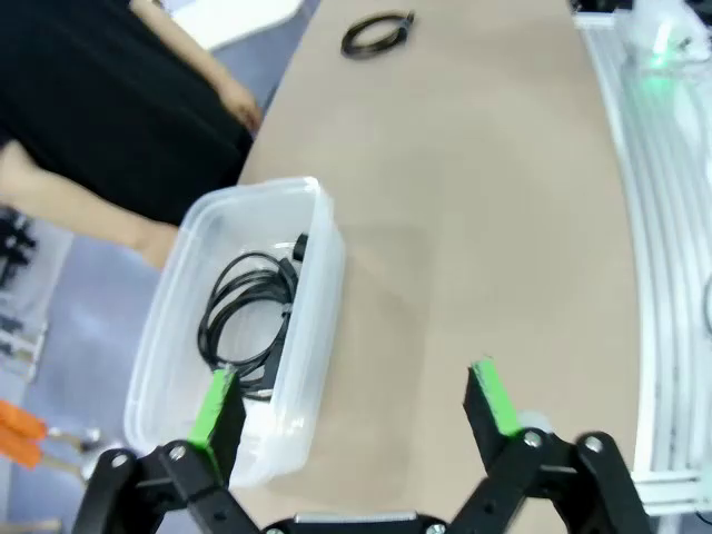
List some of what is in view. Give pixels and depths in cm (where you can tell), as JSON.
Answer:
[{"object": "clear box", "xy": [324, 279]}, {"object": "bin", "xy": [253, 197], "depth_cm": 48.0}]

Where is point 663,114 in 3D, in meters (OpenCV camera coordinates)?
(0.598, -0.310, 0.572)

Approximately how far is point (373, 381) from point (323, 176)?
0.32 metres

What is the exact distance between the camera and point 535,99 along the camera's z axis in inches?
20.24

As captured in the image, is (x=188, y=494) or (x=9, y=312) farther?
(x=9, y=312)

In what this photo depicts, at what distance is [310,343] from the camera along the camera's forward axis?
399 millimetres

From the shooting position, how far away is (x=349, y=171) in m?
0.58

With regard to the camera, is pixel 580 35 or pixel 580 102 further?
pixel 580 35

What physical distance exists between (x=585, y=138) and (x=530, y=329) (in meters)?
0.28

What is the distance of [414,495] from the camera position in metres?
0.36

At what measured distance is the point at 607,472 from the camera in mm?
76

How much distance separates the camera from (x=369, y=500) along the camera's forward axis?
376 mm

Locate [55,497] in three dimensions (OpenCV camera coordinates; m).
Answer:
(-1.828, 1.365, 1.680)

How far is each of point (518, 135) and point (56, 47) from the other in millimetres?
733

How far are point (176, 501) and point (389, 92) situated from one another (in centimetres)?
65.6

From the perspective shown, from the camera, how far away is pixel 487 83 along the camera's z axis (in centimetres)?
55.8

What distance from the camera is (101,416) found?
1.82 meters

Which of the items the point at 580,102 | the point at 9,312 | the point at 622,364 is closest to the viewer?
the point at 622,364
